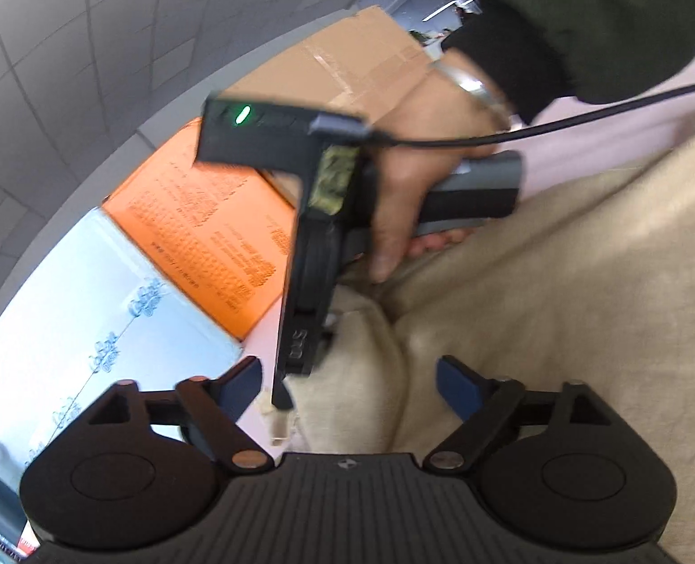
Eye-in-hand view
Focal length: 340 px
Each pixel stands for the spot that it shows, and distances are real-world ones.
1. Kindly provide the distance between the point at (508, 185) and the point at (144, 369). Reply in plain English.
Estimated: 16.5 inches.
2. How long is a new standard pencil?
A new standard pencil is about 19 cm long.
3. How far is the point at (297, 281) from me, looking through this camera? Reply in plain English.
Depth: 5.8 inches.
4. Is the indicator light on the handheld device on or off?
The indicator light is on.
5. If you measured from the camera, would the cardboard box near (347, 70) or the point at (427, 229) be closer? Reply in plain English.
Going with the point at (427, 229).
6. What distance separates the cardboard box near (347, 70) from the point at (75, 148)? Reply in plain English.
I'd say 131.5 inches.
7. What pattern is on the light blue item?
Floral
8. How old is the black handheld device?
I can't tell its age from the photo.
